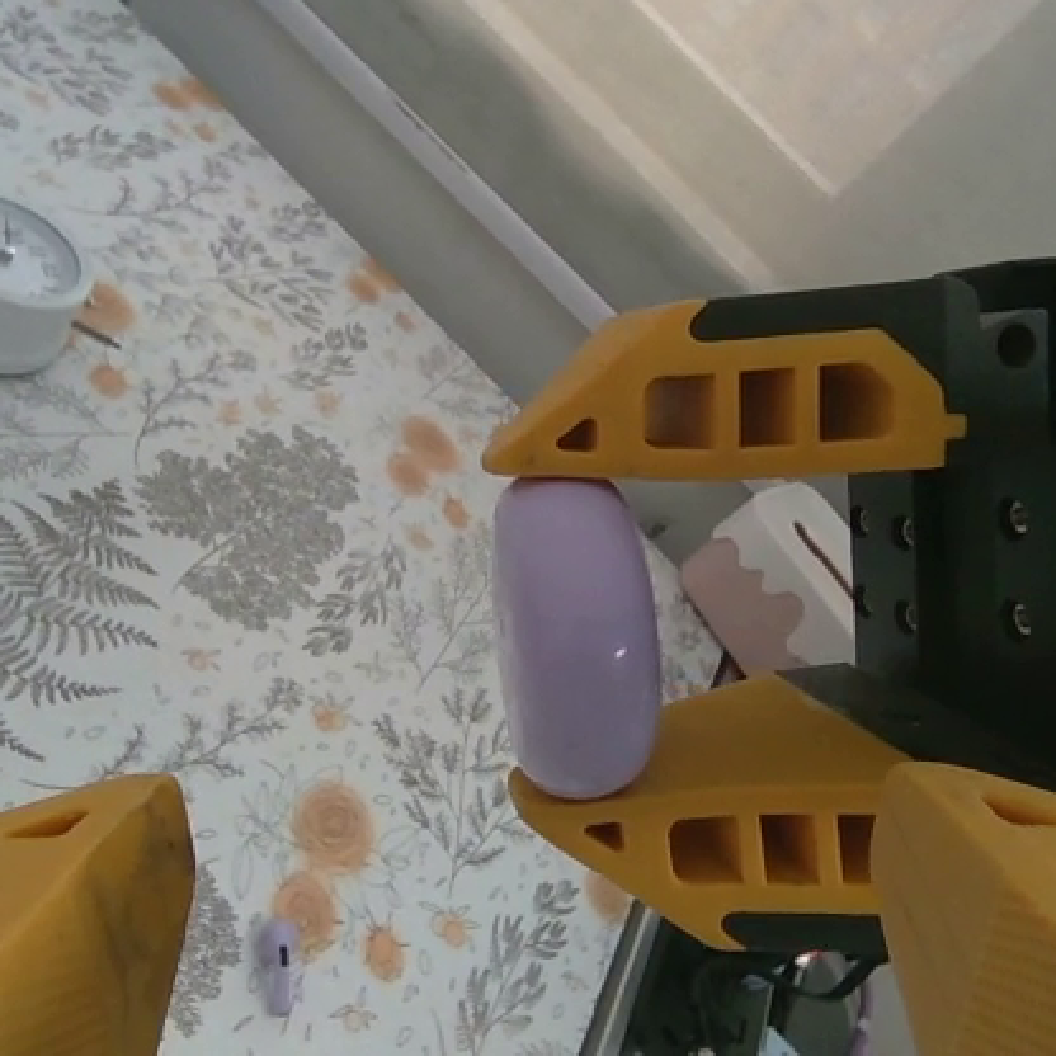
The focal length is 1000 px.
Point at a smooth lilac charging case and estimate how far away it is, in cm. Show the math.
Location: (577, 618)
Endpoints: (564, 482), (592, 795)
Size in the image = √((592 - 564)² + (795 - 482)²) = 314 px
Actual size ≈ 4.4 cm
Depth = focal length · actual size / size in the image = 1000 · 4.4 / 314 = 14.0 cm
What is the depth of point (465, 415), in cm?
70.8
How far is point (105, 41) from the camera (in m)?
0.719
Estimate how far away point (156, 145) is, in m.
0.674
